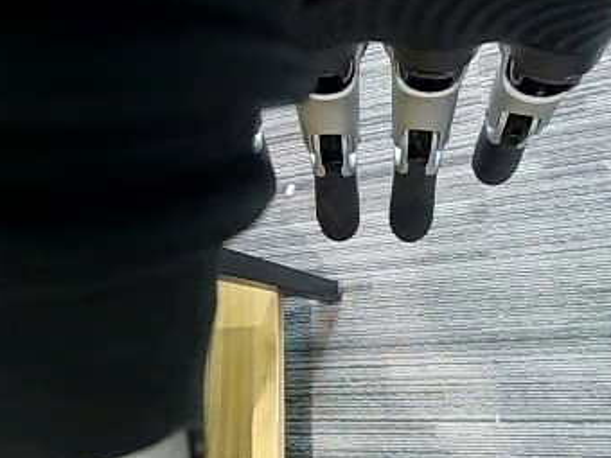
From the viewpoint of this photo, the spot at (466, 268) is 56.3 cm away.
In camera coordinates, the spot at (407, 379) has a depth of 57.5 cm.
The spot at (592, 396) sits 48.3 cm from the camera.
